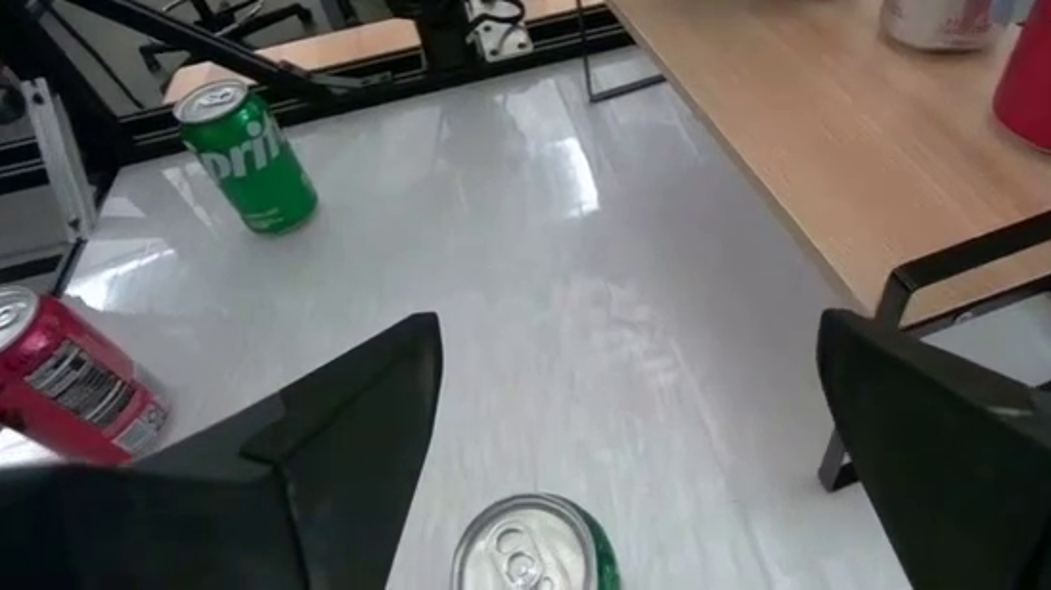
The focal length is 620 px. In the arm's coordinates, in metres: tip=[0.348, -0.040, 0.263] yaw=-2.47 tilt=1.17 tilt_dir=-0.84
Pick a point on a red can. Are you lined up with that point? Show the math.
Red can: pixel (54, 382)
Going straight down, the gripper lands: below the picture
Error right in the picture ≈ -0.330 m
Error up in the picture ≈ 0.128 m
Picture right, in the arm's axes = (cos(yaw), sin(yaw)) = (cos(-2.47), sin(-2.47)) = (-0.783, -0.622)
Picture up, in the arm's axes = (-sin(yaw), cos(yaw)) = (0.622, -0.783)
Move = error right · picture right + error up · picture up = -0.330 · (-0.783, -0.622) + 0.128 · (0.622, -0.783) = (0.338, 0.105) m
Target = tip + move = (0.348, -0.040) + (0.338, 0.105) = (0.686, 0.065) m
Length of the move = √(0.338² + 0.105²) = 0.354 m
Lined up (within 0.02 m)? 0.354 ≥ 0.02, so no
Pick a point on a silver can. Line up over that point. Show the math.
Silver can: pixel (535, 544)
Going straight down, the gripper lands: below the picture
Error right in the picture ≈ -0.044 m
Error up in the picture ≈ 0.020 m
Picture right, in the arm's axes = (cos(yaw), sin(yaw)) = (cos(-2.47), sin(-2.47)) = (-0.783, -0.622)
Picture up, in the arm's axes = (-sin(yaw), cos(yaw)) = (0.622, -0.783)
Move = error right · picture right + error up · picture up = -0.044 · (-0.783, -0.622) + 0.020 · (0.622, -0.783) = (0.047, 0.012) m
Target = tip + move = (0.348, -0.040) + (0.047, 0.012) = (0.395, -0.028) m
Length of the move = √(0.047² + 0.012²) = 0.049 m
Lined up before moving (within 0.02 m)? 0.049 ≥ 0.02, so no
